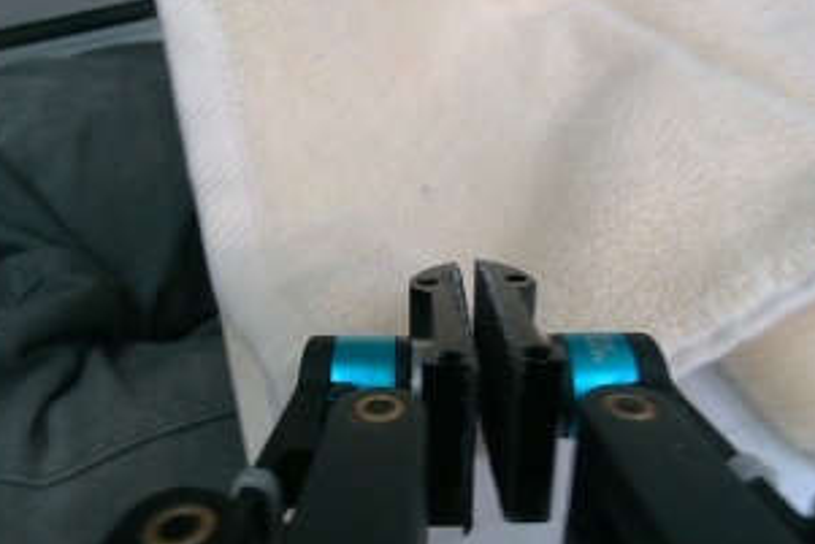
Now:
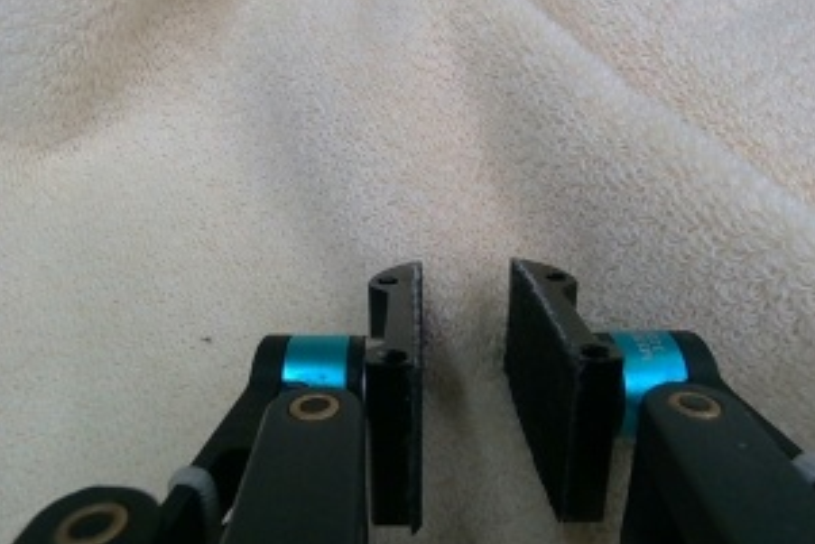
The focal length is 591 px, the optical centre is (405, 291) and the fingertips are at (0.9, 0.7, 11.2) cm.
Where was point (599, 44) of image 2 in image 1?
[685, 45]
